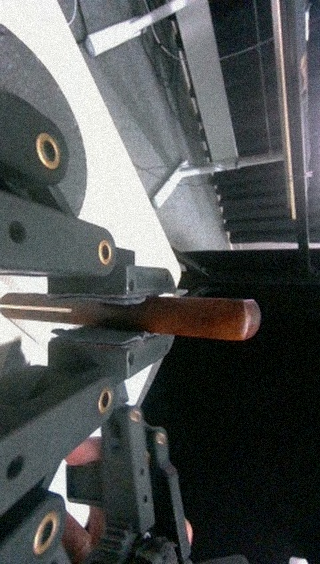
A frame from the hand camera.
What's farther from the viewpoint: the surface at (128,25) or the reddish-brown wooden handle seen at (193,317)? the surface at (128,25)
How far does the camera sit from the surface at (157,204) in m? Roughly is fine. about 1.6 meters
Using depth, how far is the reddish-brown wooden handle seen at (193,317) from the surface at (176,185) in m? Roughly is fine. about 1.9 meters
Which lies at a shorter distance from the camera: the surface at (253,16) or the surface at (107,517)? the surface at (107,517)
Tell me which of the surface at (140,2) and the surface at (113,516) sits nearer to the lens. the surface at (113,516)
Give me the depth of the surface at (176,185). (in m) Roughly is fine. about 1.8 meters
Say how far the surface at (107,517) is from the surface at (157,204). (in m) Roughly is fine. about 1.6 meters
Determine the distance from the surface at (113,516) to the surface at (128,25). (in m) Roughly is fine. about 1.8 meters
